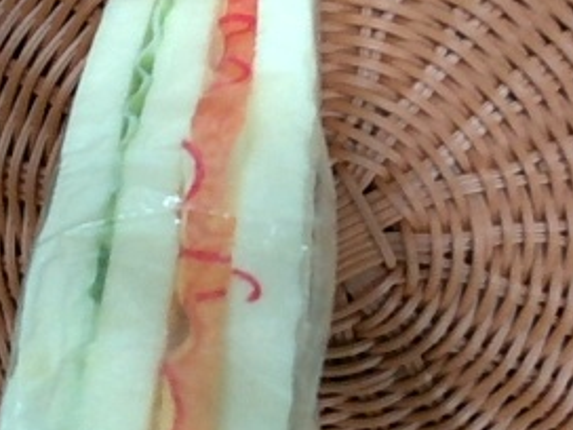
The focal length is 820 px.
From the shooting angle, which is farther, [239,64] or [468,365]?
[468,365]

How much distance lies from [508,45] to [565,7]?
16 millimetres

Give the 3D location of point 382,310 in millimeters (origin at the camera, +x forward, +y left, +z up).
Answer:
(222, -25, -25)

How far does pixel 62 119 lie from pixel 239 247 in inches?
3.81

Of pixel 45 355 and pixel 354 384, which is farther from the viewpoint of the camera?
pixel 354 384

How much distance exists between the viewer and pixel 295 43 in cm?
16.7

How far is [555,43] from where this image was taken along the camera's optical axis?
205mm

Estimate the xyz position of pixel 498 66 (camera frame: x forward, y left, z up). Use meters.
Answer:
(0.208, -0.053, 0.037)

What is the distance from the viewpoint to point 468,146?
21.3 cm

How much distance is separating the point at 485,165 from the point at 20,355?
0.127m

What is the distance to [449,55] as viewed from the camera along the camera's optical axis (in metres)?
0.210

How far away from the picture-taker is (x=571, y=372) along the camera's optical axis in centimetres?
22.0

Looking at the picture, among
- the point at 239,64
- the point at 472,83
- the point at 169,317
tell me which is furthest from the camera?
the point at 472,83

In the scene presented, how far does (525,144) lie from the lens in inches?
8.37

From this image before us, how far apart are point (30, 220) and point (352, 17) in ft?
0.338

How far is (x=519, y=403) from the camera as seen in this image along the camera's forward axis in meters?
0.223

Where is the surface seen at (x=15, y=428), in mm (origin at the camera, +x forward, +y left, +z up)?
(132, 44, -35)

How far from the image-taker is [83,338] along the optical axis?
0.450 feet

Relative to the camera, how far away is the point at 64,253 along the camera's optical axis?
0.147 m

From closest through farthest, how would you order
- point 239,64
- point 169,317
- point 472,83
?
point 169,317
point 239,64
point 472,83

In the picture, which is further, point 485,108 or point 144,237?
point 485,108

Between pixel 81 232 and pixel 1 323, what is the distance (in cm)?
9.5

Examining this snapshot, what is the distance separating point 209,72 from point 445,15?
73mm
